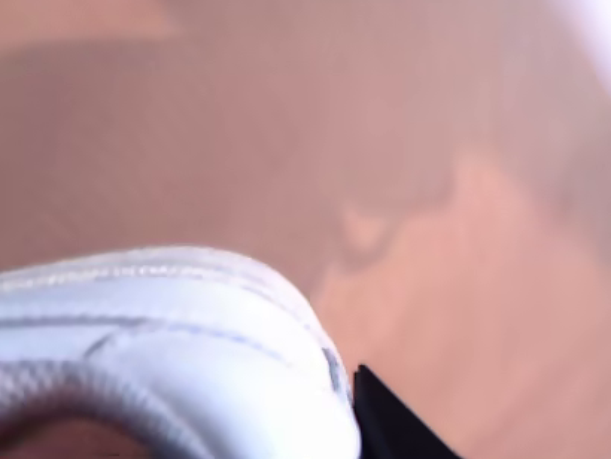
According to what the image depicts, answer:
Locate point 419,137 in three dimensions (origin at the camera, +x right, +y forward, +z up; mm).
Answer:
(38, 224, 30)

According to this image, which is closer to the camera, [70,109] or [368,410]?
[368,410]

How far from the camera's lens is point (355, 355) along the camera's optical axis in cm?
22.8

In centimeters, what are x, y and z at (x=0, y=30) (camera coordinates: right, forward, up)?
(-8.9, 20.1, 5.8)

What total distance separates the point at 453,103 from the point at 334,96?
0.040 metres

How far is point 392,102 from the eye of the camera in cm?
22.2

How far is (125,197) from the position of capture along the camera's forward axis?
21.2 cm

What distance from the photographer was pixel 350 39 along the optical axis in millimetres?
217

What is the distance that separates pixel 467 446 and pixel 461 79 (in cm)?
12.7

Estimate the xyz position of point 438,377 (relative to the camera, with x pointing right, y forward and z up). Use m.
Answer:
(0.046, 0.234, -0.052)

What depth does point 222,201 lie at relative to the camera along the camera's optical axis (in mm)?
217

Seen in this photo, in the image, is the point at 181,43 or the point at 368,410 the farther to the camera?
the point at 181,43

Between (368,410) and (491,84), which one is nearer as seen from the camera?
(368,410)

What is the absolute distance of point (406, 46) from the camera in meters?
0.220

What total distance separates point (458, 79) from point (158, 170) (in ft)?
0.334

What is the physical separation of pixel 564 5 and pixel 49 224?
0.180 metres

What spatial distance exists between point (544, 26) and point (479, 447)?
14.7cm

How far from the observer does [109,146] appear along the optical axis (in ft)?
0.689

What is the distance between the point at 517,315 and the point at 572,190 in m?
0.048

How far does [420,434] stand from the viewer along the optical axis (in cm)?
10.0

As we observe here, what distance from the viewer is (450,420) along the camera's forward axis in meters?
0.237
